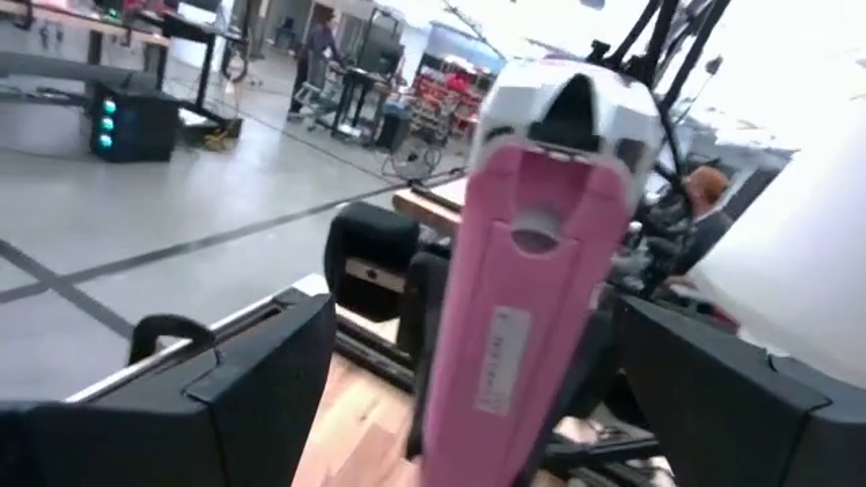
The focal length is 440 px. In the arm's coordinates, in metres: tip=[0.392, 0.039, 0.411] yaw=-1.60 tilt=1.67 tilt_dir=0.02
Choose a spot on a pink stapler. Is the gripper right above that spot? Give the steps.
Pink stapler: at (528, 257)
Where the gripper would land: (476, 323)
Offset right in the image ≈ 0.005 m
Offset up in the image ≈ -0.001 m
Image right, in the arm's axes = (cos(yaw), sin(yaw)) = (cos(-1.60), sin(-1.60)) = (-0.029, -1.000)
Image up, in the arm's axes = (-sin(yaw), cos(yaw)) = (1.000, -0.029)
Move = offset right · image right + offset up · image up = 0.005 · (-0.029, -1.000) + (-0.001) · (1.000, -0.029) = (-0.001, -0.005) m
Goal = tip + move = (0.392, 0.039) + (-0.001, -0.005) = (0.391, 0.034) m
Length of the move = √((-0.001)² + (-0.005)²) = 0.005 m
Lined up (within 0.02 m)? 0.005 < 0.02, so yes
